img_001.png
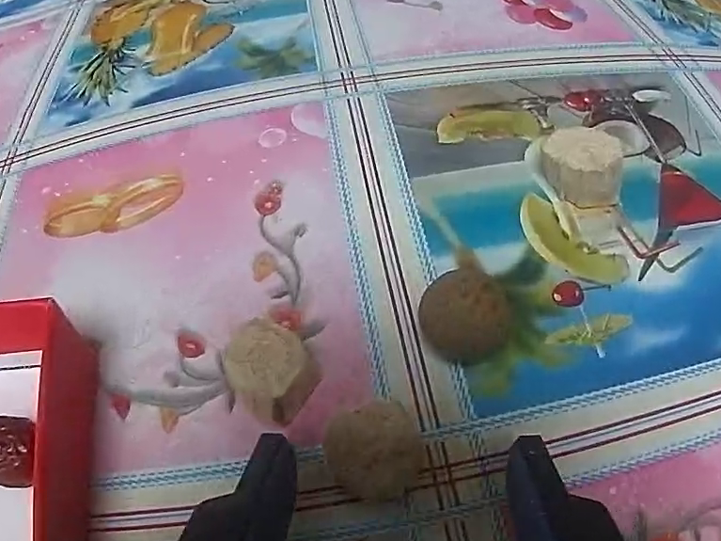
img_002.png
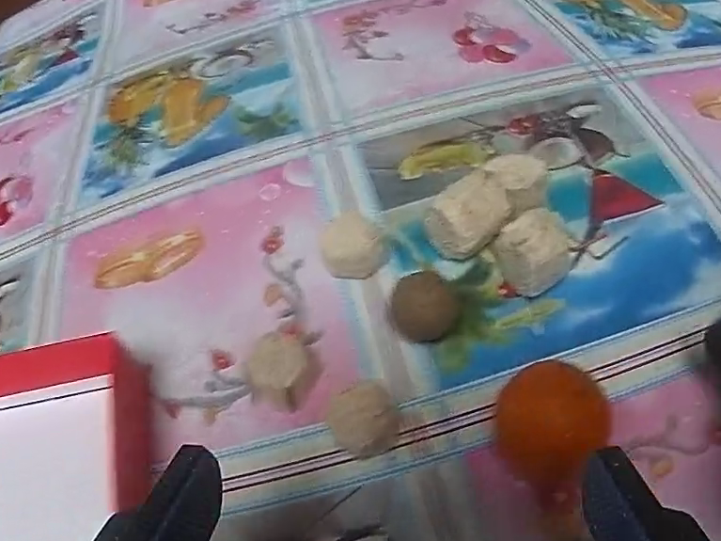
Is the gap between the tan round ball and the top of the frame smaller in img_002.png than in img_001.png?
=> yes
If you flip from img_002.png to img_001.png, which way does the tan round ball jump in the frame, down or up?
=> down
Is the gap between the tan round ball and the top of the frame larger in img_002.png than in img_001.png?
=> no
